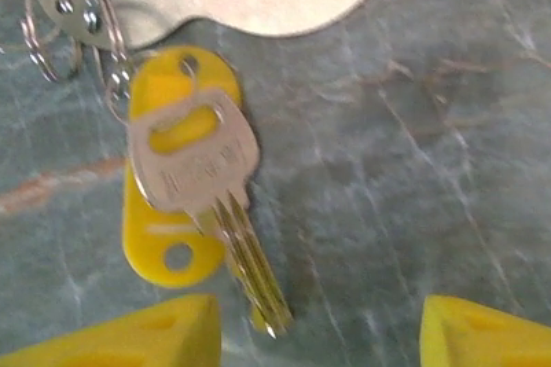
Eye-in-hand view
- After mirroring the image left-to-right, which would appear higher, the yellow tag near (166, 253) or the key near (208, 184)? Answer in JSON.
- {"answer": "the key"}
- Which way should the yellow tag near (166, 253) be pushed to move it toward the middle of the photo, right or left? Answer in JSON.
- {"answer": "right"}
